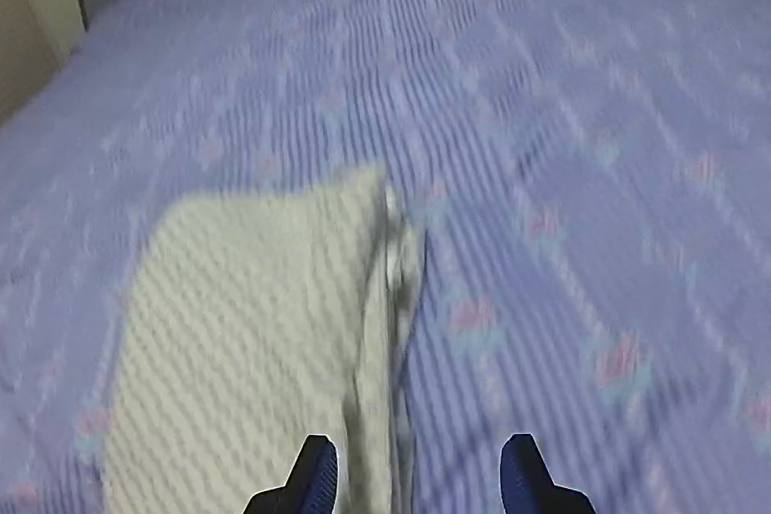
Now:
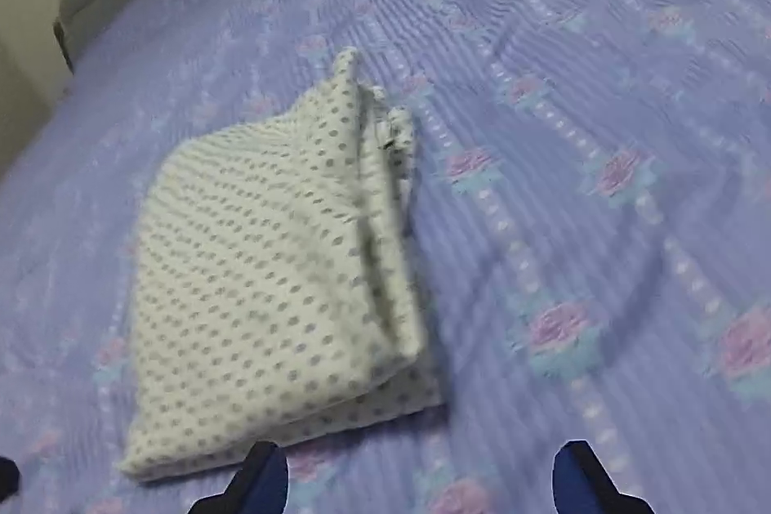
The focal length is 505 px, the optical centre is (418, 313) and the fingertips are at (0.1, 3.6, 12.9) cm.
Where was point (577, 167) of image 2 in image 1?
[578, 343]
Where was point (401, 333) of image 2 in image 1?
[377, 505]
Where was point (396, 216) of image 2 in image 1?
[388, 375]
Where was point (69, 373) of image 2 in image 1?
[48, 424]
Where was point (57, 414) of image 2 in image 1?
[35, 466]
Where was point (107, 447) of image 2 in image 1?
out of view
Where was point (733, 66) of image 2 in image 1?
[754, 245]
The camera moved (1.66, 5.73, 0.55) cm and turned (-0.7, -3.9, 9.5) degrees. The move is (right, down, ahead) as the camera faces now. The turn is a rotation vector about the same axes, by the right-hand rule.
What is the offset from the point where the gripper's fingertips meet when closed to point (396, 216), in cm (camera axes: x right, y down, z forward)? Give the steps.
Match in image 1: (388, 375)
Lens distortion: small
Without the rotation = (388, 375) rotated by (0.7, 3.9, -9.5) degrees = (432, 370)
Shift in y = 370 - 216 = 154 px
Pixels from centre = 370 - 313 = 57 px
Depth = (focal length × move down - pixels from centre × move ahead) / shift = (505 × 5.73 - 57 × 0.55) / 154 = (2893.65 - 31.35) / 154 = 2862.3 / 154 = 18.6 cm
Right of the camera = (x - centre x) × depth / focal length = (396 - 418) × 18.6 / 505 = -0.8 cm
Down from the camera = (y - centre y) × depth / focal length = (216 - 313) × 18.6 / 505 = -3.6 cm
From the fingertips = (right, down, depth) - fingertips = (-0.8, -3.6, 18.6) - (0.1, 3.6, 12.9) = (-0.9, -7.2, 5.7) cm
Would closing now pinch that exact spot? no
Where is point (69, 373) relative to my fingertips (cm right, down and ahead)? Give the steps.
Match in image 1: (48, 424)
Lens distortion: too large to triangulate
Estimated depth ≈ 22.8 cm
Right of the camera ≈ -19.3 cm
Down from the camera ≈ 3.3 cm
From the fingertips = (right, down, depth) - fingertips = (-19.3, 3.3, 22.8) - (0.1, 3.6, 12.9) = (-19.4, -0.3, 9.9) cm
Would closing now pinch that exact spot? no
